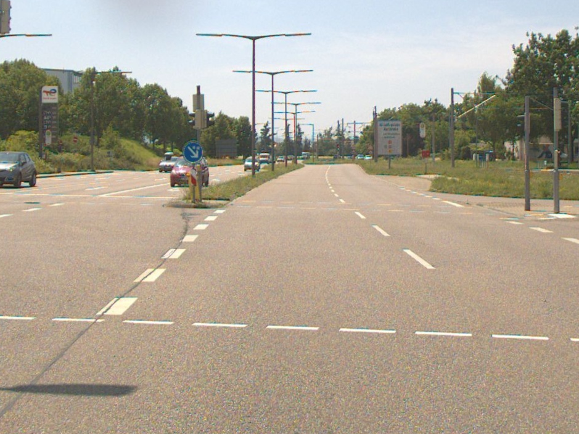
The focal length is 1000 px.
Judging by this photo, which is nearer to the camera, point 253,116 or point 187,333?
point 187,333

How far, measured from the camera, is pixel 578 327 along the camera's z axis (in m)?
9.24

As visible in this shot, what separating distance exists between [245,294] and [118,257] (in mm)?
4680

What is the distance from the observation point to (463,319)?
31.9 ft

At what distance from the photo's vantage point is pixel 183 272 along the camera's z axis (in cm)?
1349

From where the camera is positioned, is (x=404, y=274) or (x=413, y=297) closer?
(x=413, y=297)

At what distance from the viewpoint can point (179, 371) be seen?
7359 mm

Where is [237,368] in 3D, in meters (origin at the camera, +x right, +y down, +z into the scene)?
(-0.38, 1.07, 7.50)

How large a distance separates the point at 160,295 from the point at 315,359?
394 centimetres

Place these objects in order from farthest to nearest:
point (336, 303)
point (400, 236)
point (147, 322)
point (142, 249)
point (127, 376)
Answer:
1. point (400, 236)
2. point (142, 249)
3. point (336, 303)
4. point (147, 322)
5. point (127, 376)

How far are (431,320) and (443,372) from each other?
221cm

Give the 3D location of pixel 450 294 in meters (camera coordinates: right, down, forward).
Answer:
(1.85, 0.85, 11.44)

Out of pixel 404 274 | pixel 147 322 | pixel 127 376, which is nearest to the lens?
pixel 127 376

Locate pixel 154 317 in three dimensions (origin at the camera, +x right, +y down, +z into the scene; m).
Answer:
(-1.30, 0.92, 9.74)

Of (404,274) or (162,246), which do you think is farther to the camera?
(162,246)

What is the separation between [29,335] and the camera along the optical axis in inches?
346

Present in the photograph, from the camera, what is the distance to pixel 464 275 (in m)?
13.2

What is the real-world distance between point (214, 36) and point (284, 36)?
4.46 metres

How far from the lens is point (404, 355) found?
309 inches

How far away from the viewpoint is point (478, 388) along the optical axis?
6.74 metres

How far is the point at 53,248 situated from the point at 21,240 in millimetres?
1882

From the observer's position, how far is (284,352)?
7927 millimetres

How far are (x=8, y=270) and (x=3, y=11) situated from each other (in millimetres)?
22932
